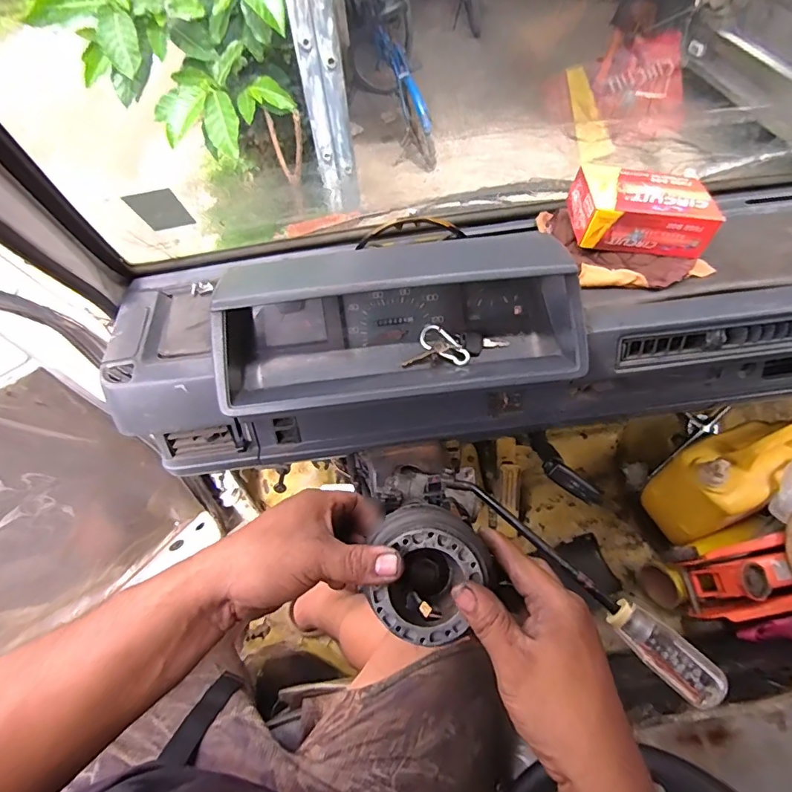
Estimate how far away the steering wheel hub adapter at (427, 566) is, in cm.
36.9
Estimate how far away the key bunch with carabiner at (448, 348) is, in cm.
52.4
